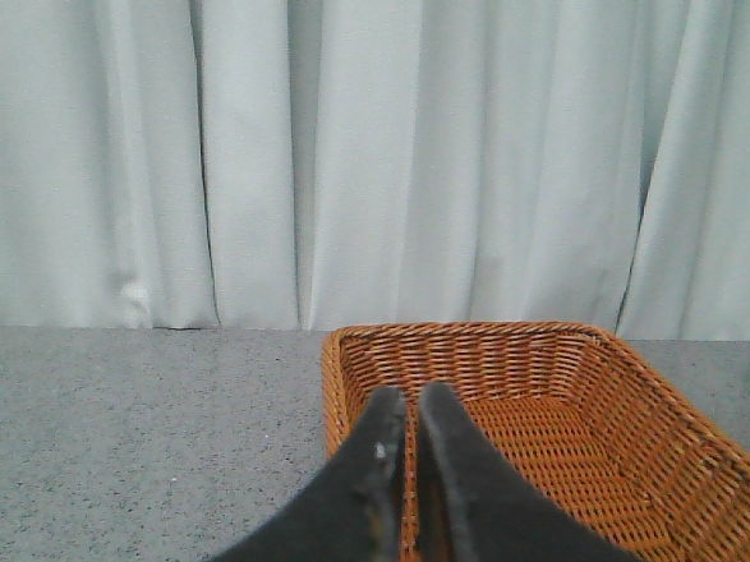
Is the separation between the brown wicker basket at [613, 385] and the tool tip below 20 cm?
No
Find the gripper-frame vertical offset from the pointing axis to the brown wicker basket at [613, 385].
17.4 cm down
